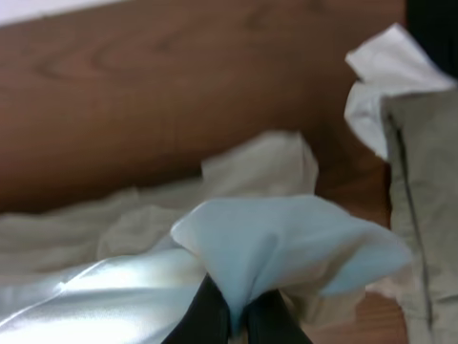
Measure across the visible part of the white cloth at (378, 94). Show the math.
Actual span ≈ 13.3 cm
Edges: (349, 124), (422, 50)
Span in the image = sqrt((422 - 349)^2 + (124 - 50)^2) = 104 px
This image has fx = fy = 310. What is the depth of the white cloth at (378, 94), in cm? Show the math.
Depth = focal length * actual span / span in the image = 310 * 13.3 / 104 = 39.6 cm
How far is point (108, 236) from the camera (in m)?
0.38
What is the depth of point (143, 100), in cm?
44.0
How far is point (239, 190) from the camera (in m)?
0.37
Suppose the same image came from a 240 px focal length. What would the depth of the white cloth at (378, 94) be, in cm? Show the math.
Depth = focal length * actual span / span in the image = 240 * 13.3 / 104 = 30.7 cm
